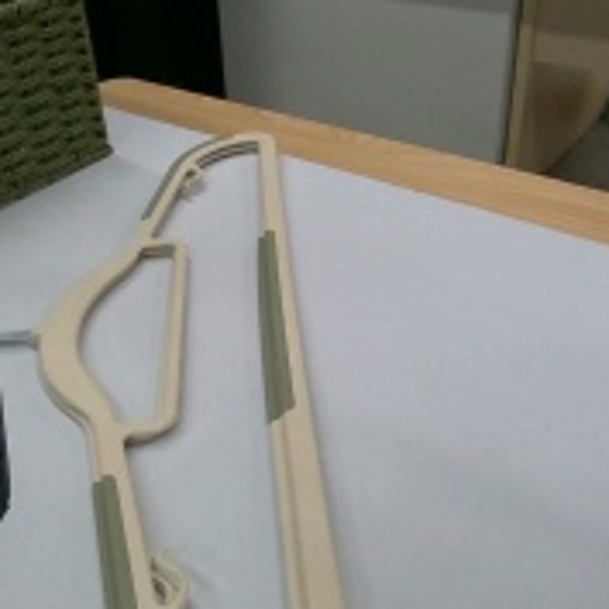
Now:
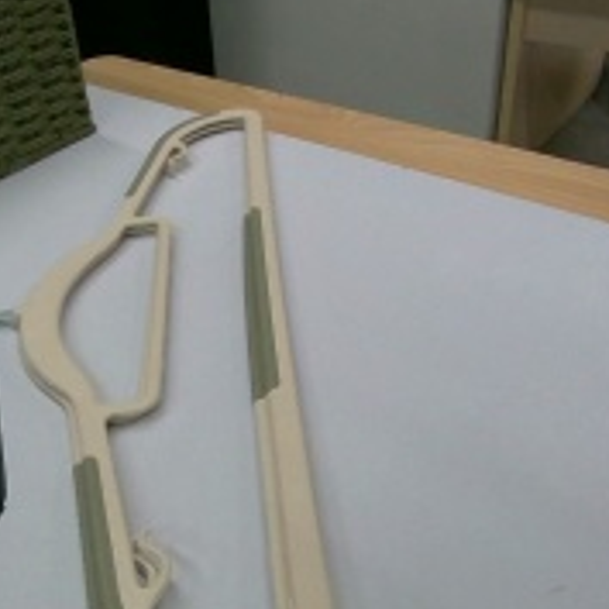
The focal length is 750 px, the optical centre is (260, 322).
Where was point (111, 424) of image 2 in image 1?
[129, 444]
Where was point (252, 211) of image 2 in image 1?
[267, 234]
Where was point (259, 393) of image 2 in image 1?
[275, 414]
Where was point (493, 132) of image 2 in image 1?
[502, 155]
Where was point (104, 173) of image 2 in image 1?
[121, 195]
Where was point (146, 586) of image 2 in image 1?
[164, 605]
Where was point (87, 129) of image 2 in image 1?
[104, 150]
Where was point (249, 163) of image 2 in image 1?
[263, 186]
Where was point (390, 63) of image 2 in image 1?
[399, 84]
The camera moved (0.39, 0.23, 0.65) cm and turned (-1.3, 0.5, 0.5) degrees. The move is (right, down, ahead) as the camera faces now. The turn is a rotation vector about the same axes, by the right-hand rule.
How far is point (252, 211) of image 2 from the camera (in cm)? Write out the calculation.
Match in image 1: (267, 234)
Lens distortion: small
With the camera's turn undone = (267, 234) rotated by (1.3, -0.5, -0.5) degrees = (260, 217)
Parallax in x = 260 - 252 = 8 px, too small to triangulate
Estimated depth ~ 42.3 cm
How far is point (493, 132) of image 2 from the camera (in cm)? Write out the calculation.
Match in image 1: (502, 155)
Lens distortion: small
With the camera's turn undone = (502, 155) rotated by (1.3, -0.5, -0.5) degrees = (495, 135)
Parallax in y = 135 - 132 = 3 px, too small to triangulate
Estimated depth ~ 154.3 cm
